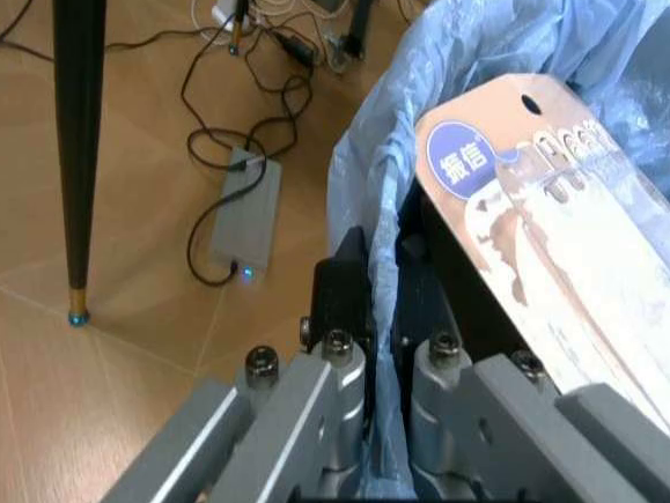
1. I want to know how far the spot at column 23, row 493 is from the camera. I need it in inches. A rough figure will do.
23 inches.
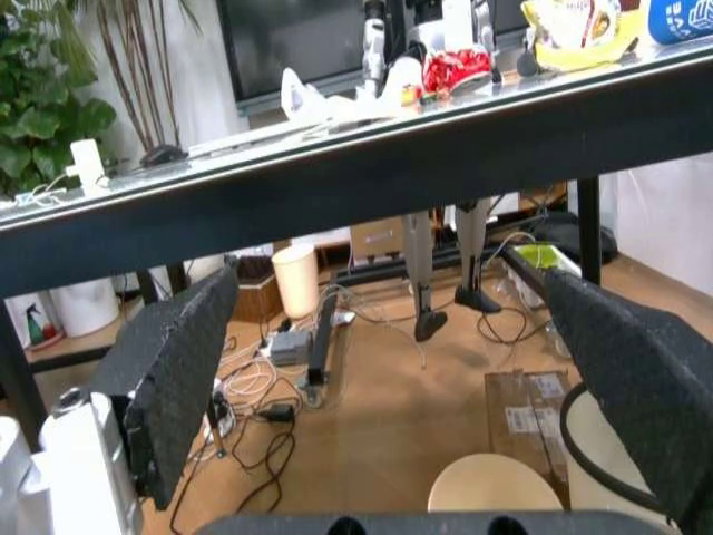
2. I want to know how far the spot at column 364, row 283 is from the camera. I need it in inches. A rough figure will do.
80 inches.
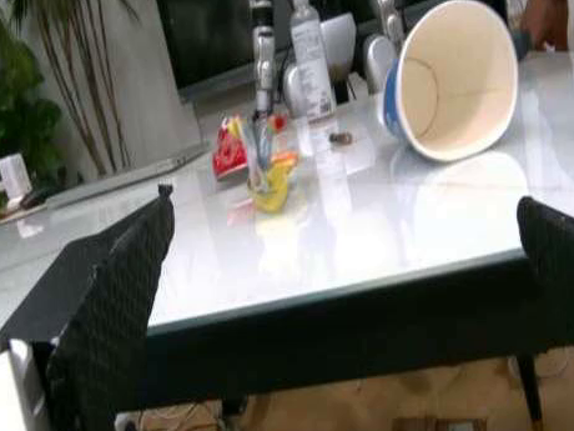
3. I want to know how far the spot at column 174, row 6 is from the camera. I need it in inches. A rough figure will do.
95 inches.
